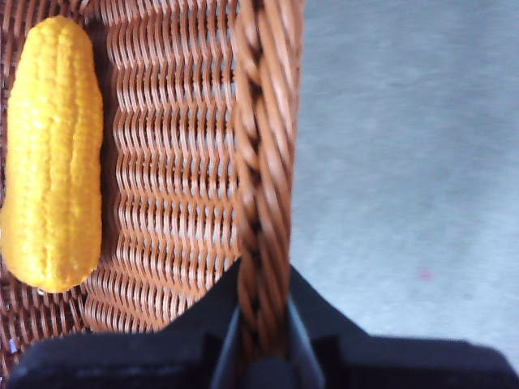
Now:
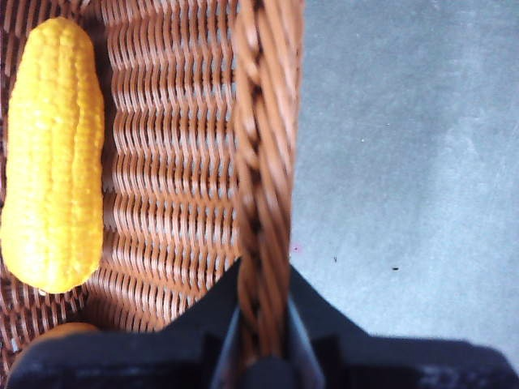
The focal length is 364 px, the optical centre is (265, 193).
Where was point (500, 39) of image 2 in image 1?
out of view
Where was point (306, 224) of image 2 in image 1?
[441, 252]
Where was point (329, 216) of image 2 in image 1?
[470, 250]
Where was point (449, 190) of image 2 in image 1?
out of view
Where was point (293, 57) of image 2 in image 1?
moved
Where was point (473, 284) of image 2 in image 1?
out of view
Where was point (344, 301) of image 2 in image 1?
hidden
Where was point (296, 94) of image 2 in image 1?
moved
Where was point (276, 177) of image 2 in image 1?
moved
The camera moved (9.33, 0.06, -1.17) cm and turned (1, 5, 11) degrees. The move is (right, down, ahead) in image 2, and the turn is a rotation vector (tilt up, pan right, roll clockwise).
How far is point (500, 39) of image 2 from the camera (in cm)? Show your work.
In image 1: out of view, so can't triangulate
Depth by eye ≈ 30.7 cm
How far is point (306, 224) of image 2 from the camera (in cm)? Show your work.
In image 1: (441, 252)
Lens distortion: small
Without the rotation = (441, 252) rotated by (-1, -5, -11) degrees = (412, 226)
Parallax in x = 412 − 306 = 106 px
Pixels from centre = 412 − 265 = 147 px
Depth = (focal length × move right − pixels from centre × move ahead) / parallax = (364 × 9.33 − 147 × (-1.17)) / 106 = (3396.12 − (-171.99)) / 106 = 3568.11 / 106 = 33.7 cm
